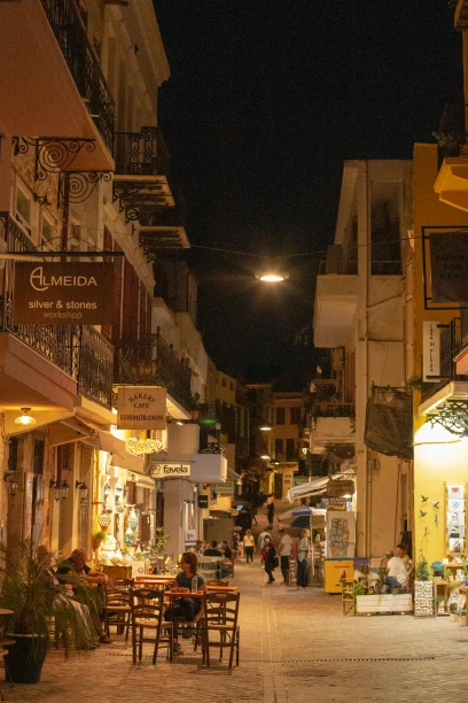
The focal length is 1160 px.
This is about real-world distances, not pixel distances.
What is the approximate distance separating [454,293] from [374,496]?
17.0 meters

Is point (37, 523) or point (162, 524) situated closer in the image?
point (37, 523)

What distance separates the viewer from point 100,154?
54.9ft

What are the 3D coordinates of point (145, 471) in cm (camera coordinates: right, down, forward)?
(-229, 308, 2973)

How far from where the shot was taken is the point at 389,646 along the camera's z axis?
17399mm

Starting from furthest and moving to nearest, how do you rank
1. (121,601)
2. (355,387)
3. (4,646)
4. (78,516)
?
(355,387) → (78,516) → (121,601) → (4,646)

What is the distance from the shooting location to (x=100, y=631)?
16526 millimetres

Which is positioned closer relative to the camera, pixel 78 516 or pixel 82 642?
pixel 82 642

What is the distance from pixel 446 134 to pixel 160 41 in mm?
13222

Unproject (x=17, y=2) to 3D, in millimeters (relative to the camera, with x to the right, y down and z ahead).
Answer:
(-2187, -3522, 11697)

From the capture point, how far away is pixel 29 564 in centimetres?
1255

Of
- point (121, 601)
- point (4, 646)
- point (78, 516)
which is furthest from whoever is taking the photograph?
point (78, 516)

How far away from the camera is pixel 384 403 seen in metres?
27.1

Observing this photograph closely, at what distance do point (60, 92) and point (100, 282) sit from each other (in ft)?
8.66

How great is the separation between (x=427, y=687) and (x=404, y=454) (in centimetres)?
1398

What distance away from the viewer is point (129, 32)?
2710cm

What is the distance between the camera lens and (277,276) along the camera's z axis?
22.5 meters

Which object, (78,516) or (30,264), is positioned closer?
(30,264)

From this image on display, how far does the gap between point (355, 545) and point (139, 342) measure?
10.2 m

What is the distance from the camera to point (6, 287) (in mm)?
14443

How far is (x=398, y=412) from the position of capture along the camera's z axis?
2696cm

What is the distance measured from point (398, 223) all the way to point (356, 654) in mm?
18780

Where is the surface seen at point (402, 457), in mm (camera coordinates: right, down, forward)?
(3951, 2494, 27132)
